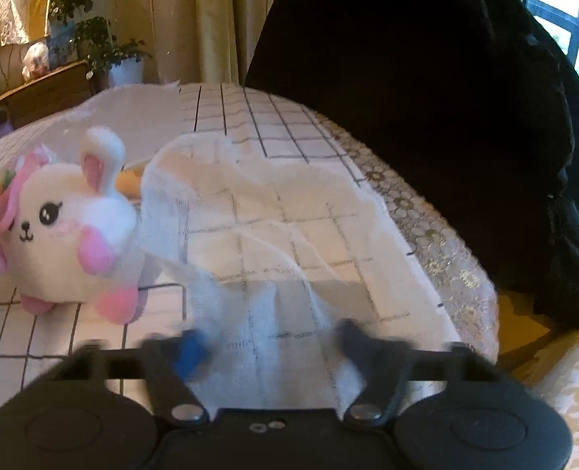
> Hey, which is nearer the camera, the spot at (444, 231) or the spot at (97, 39)?
(A) the spot at (444, 231)
(B) the spot at (97, 39)
(A) the spot at (444, 231)
> Tell me the distance from the viewpoint to the spot at (308, 79).
(A) 5.1 cm
(B) 11.2 cm
(C) 24.6 cm
(D) 54.1 cm
(D) 54.1 cm
> What's the camera depth reading for the spot at (477, 173)?
(A) 72.4 cm
(B) 38.1 cm
(C) 20.1 cm
(B) 38.1 cm
> Which sits further from the lens, the spot at (476, 269) or the spot at (28, 359)?
(A) the spot at (476, 269)
(B) the spot at (28, 359)
(A) the spot at (476, 269)
> Estimate the distance between the camera and the spot at (71, 218).
(A) 11.8 cm
(B) 24.0 cm
(A) 11.8 cm
> Roughly how far is the spot at (97, 39) from the spot at (476, 269) in the actual scene?
(A) 124.5 cm
(B) 196.1 cm
(B) 196.1 cm
> How much is the distance from the spot at (444, 231) to the spot at (308, 79)?
(A) 70.9 cm
(B) 45.4 cm
(B) 45.4 cm
